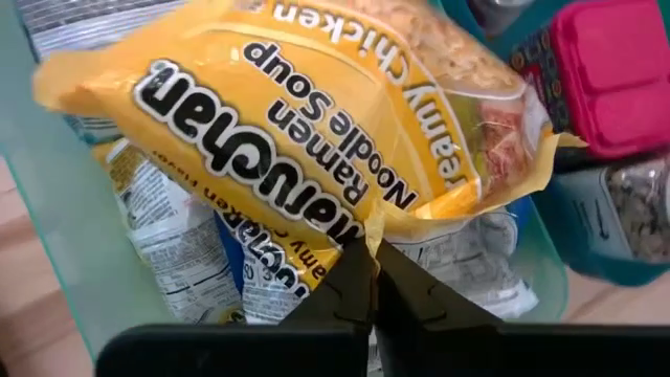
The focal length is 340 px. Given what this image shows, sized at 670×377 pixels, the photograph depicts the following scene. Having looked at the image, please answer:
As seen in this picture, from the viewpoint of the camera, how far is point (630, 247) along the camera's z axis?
0.141 meters

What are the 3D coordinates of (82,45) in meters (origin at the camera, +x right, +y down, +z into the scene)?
(-0.101, -0.058, 0.132)

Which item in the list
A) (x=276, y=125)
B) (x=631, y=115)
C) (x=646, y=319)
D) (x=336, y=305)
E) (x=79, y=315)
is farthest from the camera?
(x=646, y=319)

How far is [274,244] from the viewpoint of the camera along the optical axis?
10.2 centimetres

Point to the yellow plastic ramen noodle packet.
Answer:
(345, 115)

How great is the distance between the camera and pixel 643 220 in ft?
0.434

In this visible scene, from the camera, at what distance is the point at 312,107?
0.096 m

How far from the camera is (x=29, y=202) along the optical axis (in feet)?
0.585

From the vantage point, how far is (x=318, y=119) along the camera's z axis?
96mm

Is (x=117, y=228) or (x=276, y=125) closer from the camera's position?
(x=276, y=125)

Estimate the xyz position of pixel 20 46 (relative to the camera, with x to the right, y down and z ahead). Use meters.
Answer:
(-0.171, -0.078, 0.181)

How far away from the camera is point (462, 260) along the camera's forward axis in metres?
0.135

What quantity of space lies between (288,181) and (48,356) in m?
0.186

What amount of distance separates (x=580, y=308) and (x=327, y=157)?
0.218 meters

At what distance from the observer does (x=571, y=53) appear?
0.446 feet

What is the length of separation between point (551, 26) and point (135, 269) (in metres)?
0.229

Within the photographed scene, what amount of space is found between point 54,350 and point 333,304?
0.197 metres

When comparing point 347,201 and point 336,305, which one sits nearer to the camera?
point 336,305
